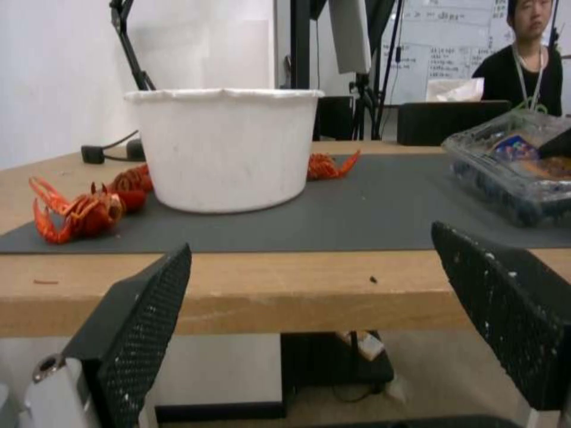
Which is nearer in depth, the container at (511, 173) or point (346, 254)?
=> Point (346, 254)
